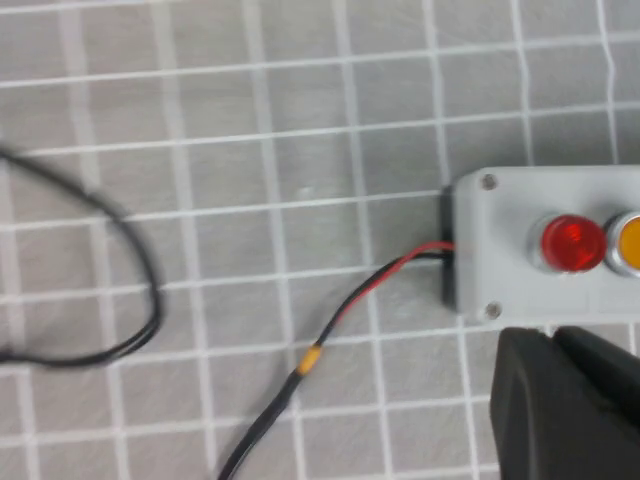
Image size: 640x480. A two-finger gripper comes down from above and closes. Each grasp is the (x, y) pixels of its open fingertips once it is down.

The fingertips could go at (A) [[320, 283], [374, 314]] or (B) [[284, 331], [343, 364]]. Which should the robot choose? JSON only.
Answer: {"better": "B", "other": "slips"}

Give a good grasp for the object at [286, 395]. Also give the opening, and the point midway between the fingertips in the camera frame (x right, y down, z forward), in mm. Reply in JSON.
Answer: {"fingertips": [[289, 350], [324, 367]], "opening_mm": 21, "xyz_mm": [-8, 62, 333]}

